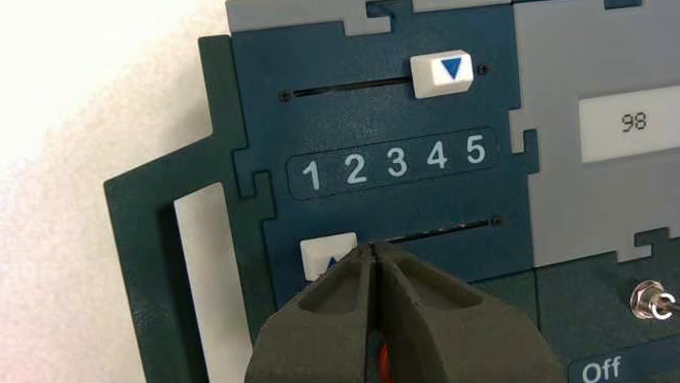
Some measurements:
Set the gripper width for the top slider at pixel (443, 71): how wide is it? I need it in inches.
Something like 0.7 in.

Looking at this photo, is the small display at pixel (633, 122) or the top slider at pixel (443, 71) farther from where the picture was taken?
The small display is more distant.

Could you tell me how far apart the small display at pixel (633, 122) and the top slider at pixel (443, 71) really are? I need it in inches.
I'd say 3.4 in.

